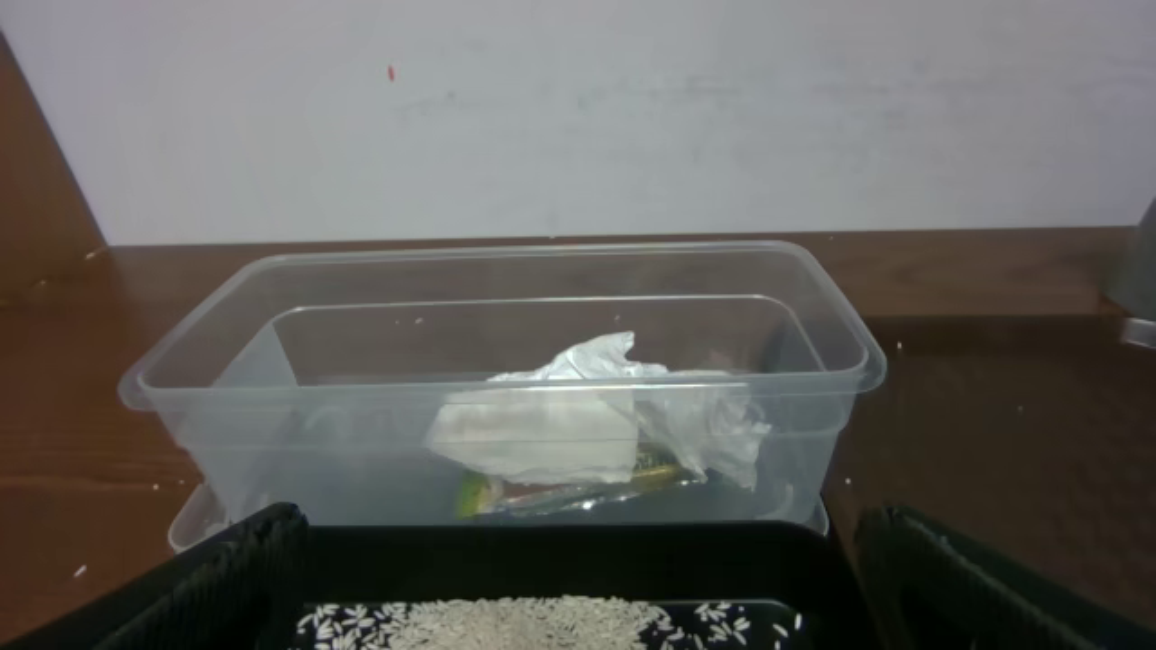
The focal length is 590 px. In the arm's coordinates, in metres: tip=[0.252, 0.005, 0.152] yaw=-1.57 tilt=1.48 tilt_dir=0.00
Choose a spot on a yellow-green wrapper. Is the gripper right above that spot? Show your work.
Yellow-green wrapper: at (562, 495)
Spot straight below the gripper: below the picture
Offset right in the picture ≈ -0.011 m
Offset up in the picture ≈ 0.126 m
Picture right, in the arm's axes = (cos(yaw), sin(yaw)) = (cos(-1.57), sin(-1.57)) = (0.001, -1.000)
Picture up, in the arm's axes = (-sin(yaw), cos(yaw)) = (1.000, 0.001)
Move = offset right × picture right + offset up × picture up = -0.011 × (0.001, -1.000) + 0.126 × (1.000, 0.001) = (0.126, 0.011) m
Goal = tip + move = (0.252, 0.005) + (0.126, 0.011) = (0.378, 0.016) m
Distance to move = √(0.126² + 0.011²) = 0.126 m
Lined up (within 0.02 m)? 0.126 ≥ 0.02, so no
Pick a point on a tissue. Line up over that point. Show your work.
Tissue: at (587, 414)
Spot straight below the gripper: below the picture
Offset right in the picture ≈ 0.001 m
Offset up in the picture ≈ 0.126 m
Picture right, in the arm's axes = (cos(yaw), sin(yaw)) = (cos(-1.57), sin(-1.57)) = (0.001, -1.000)
Picture up, in the arm's axes = (-sin(yaw), cos(yaw)) = (1.000, 0.001)
Move = offset right × picture right + offset up × picture up = 0.001 × (0.001, -1.000) + 0.126 × (1.000, 0.001) = (0.126, -0.001) m
Goal = tip + move = (0.252, 0.005) + (0.126, -0.001) = (0.378, 0.004) m
Distance to move = √(0.126² + (-0.001)²) = 0.126 m
Lined up before moving (within 0.02 m)? 0.126 ≥ 0.02, so no
